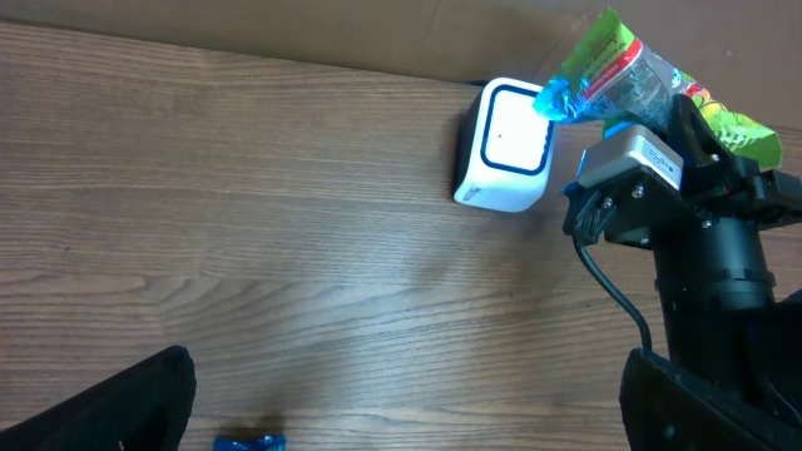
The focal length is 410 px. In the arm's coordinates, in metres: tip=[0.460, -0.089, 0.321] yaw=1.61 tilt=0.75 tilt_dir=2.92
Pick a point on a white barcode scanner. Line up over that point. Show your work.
White barcode scanner: at (505, 133)
Going straight down, the gripper lands at: (323, 344)
Offset right in the image: about 0.165 m
Offset up in the image: about 0.210 m
Image right, in the arm's axes = (cos(yaw), sin(yaw)) = (cos(1.61), sin(1.61)) = (-0.039, 0.999)
Image up, in the arm's axes = (-sin(yaw), cos(yaw)) = (-0.999, -0.039)
Move = offset right * image right + offset up * image up = 0.165 * (-0.039, 0.999) + 0.210 * (-0.999, -0.039) = (-0.216, 0.157) m
Goal = tip + move = (0.460, -0.089) + (-0.216, 0.157) = (0.244, 0.068) m
Distance to move = sqrt((-0.216)^2 + 0.157^2) = 0.267 m
Lined up already (within 0.02 m)? 0.267 >= 0.02, so no
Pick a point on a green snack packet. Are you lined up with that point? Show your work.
Green snack packet: at (614, 85)
Going straight down, the gripper lands at: (323, 344)
Offset right in the image: about 0.178 m
Offset up in the image: about 0.179 m
Image right, in the arm's axes = (cos(yaw), sin(yaw)) = (cos(1.61), sin(1.61)) = (-0.039, 0.999)
Image up, in the arm's axes = (-sin(yaw), cos(yaw)) = (-0.999, -0.039)
Move = offset right * image right + offset up * image up = 0.178 * (-0.039, 0.999) + 0.179 * (-0.999, -0.039) = (-0.186, 0.171) m
Goal = tip + move = (0.460, -0.089) + (-0.186, 0.171) = (0.274, 0.082) m
Distance to move = sqrt((-0.186)^2 + 0.171^2) = 0.253 m
Lined up (within 0.02 m)? 0.253 >= 0.02, so no
